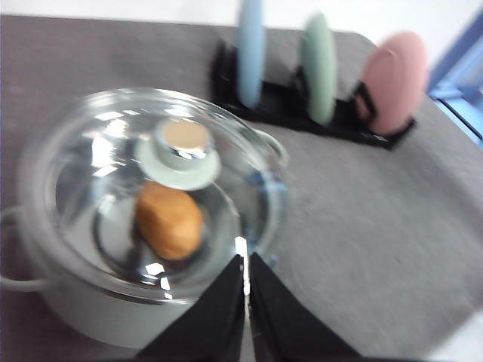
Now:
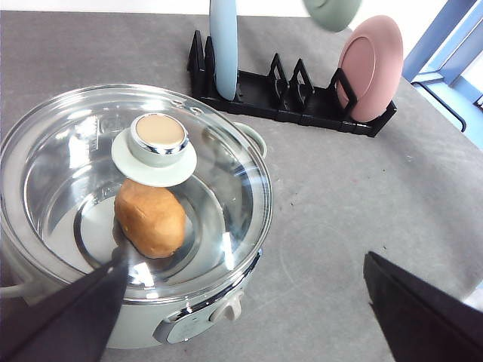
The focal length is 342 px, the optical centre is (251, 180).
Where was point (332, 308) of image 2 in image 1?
[343, 320]
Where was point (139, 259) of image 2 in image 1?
[154, 260]
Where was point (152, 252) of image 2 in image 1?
[168, 253]
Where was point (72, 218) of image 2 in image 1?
[90, 216]
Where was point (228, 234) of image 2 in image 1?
[243, 238]
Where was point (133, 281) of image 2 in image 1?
[145, 281]
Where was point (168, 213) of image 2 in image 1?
[186, 217]
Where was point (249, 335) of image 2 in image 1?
hidden
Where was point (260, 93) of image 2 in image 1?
[281, 102]
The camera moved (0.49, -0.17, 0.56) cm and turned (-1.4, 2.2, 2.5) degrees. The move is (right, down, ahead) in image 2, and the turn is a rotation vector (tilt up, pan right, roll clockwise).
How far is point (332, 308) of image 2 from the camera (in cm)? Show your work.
Match in image 1: (343, 320)
Lens distortion: small
With the camera's turn undone = (343, 320) rotated by (1.4, -2.2, -2.5) degrees = (334, 305)
Disparity in y = 305 − 308 = -3 px, too small to triangulate
Depth by eye ≈ 46.0 cm
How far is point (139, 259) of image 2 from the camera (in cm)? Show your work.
Match in image 1: (154, 260)
Lens distortion: small
With the camera's turn undone = (154, 260) rotated by (1.4, -2.2, -2.5) degrees = (144, 257)
Disparity in x = 144 − 139 = 5 px, too small to triangulate
Depth by eye ≈ 38.0 cm
